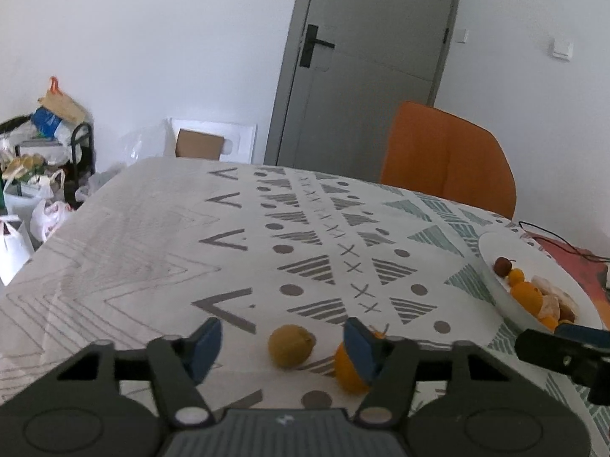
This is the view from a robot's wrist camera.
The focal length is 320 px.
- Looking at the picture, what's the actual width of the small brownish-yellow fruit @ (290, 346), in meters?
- About 0.027 m.
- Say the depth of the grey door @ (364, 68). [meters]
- It's about 1.415 m away.
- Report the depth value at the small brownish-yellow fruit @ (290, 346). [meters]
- The camera is 0.178 m from the small brownish-yellow fruit @ (290, 346).
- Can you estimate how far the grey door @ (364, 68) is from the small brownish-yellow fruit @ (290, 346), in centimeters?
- Roughly 164.5 cm in a straight line.
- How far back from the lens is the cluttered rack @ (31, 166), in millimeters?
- Roughly 1224 mm.
